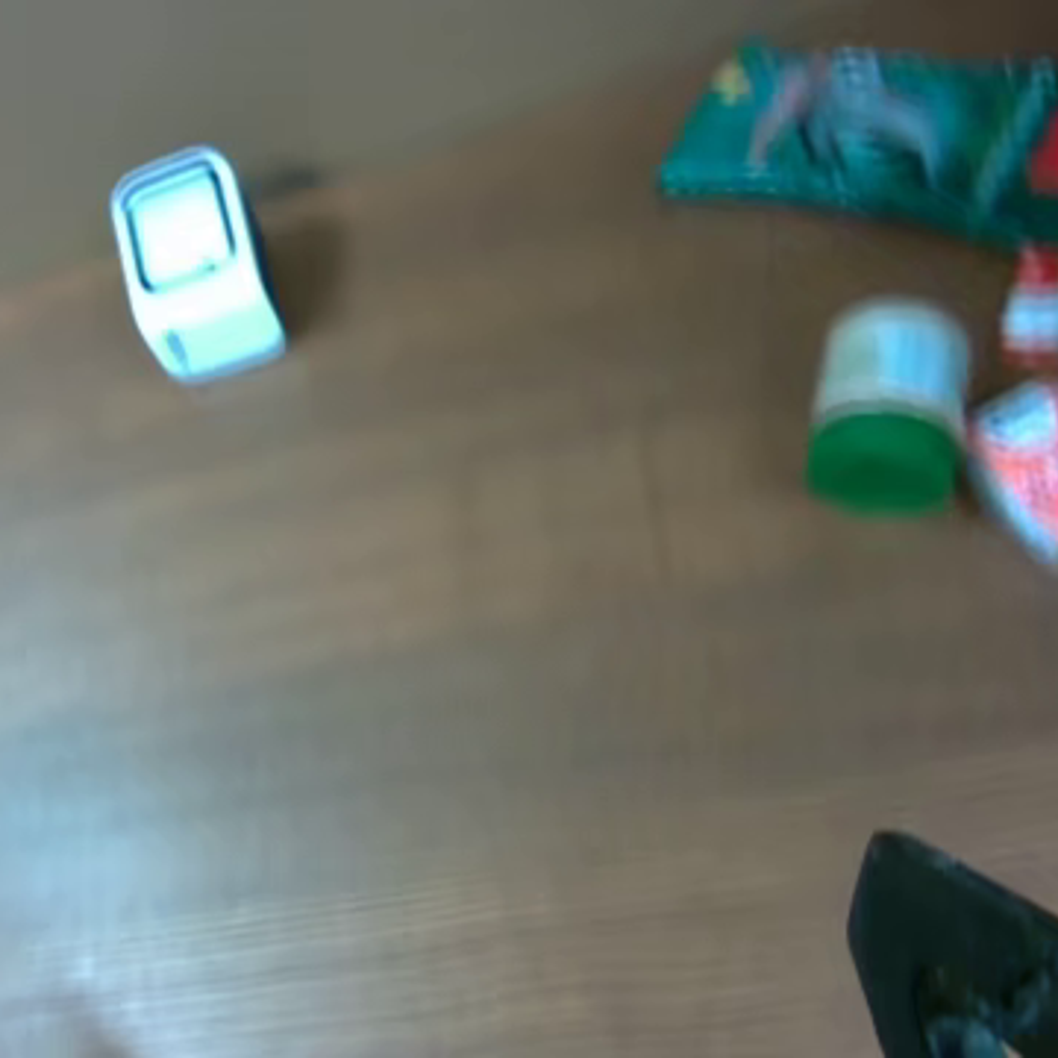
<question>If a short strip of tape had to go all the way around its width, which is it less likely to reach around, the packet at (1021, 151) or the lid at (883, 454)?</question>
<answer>the packet</answer>
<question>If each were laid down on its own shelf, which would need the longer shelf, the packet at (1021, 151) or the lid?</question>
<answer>the packet</answer>
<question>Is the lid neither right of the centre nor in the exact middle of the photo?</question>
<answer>no</answer>
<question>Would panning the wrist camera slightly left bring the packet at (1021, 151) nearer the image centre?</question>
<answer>no</answer>
